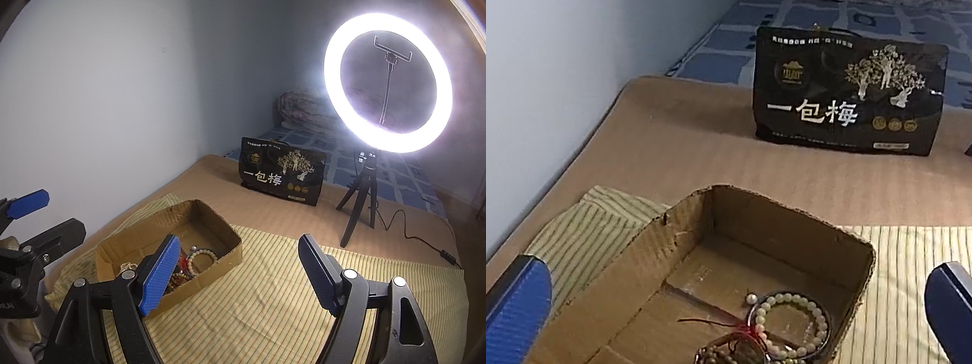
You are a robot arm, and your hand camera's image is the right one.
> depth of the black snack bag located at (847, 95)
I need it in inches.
21.1 inches
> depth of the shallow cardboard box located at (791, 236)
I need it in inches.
15.3 inches
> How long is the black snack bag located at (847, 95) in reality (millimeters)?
237 millimeters
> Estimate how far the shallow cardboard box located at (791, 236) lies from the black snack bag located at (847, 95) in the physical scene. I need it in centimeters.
21.8 centimeters
